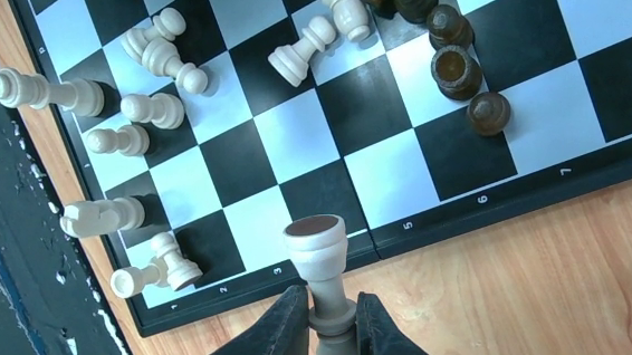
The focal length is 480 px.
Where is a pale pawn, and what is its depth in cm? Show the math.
Pixel: (288, 58)
Opposite edges: (280, 73), (330, 24)
Apparent size = √((330 − 280)² + (73 − 24)²) = 70 px
Physical size ≈ 2.8 cm
Depth = focal length × physical size / apparent size = 480 × 2.8 / 70 = 19.2 cm
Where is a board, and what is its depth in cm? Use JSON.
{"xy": [607, 53], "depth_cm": 16.6}
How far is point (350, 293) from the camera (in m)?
0.230
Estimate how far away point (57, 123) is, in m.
0.249
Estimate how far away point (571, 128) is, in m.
0.174
